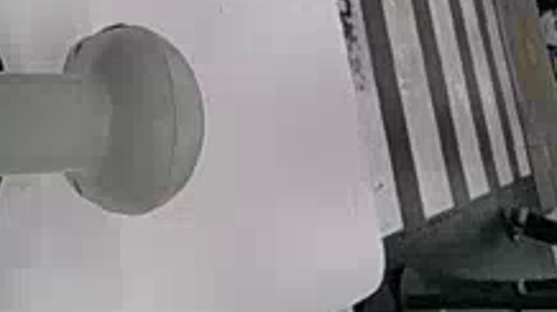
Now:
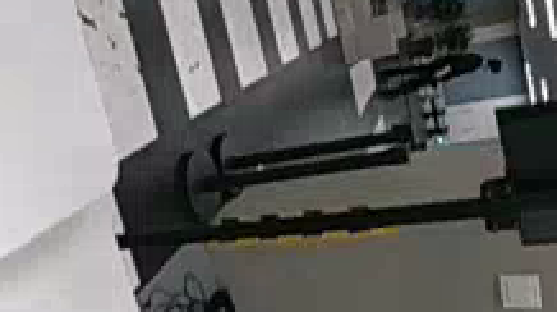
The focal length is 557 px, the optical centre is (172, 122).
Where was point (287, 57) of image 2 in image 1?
[475, 191]
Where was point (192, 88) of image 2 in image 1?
[378, 208]
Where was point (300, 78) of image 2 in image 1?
[488, 216]
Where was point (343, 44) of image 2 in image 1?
[538, 186]
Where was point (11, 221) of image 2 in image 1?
[288, 301]
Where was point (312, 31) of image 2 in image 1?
[504, 167]
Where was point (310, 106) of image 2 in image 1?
[501, 251]
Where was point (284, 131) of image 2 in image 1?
[471, 275]
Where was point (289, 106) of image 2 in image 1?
[477, 247]
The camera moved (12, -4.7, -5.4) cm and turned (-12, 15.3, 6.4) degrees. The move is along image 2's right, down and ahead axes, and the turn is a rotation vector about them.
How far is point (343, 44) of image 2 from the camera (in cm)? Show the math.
Same point in image 1: (538, 186)
Lens distortion: small
Without the rotation = (538, 186) rotated by (12, -15.3, -6.4) degrees = (352, 39)
Shift in x = 352 - 343 = 9 px, too small to triangulate
Depth by eye ~ 625.7 cm
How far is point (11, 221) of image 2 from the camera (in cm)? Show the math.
Same point in image 1: (288, 301)
Lens distortion: small
Without the rotation = (288, 301) rotated by (12, -15.3, -6.4) degrees = (147, 171)
Shift in x = 147 - 11 = 136 px
Pixels from centre = 147 - 172 = -25 px
Depth = (focal length * move right - pixels from centre * move ahead) / shift = (557 * 12 - (-25) * (-5.4)) / 136 = (6684 - 135) / 136 = 6549 / 136 = 48.2 cm
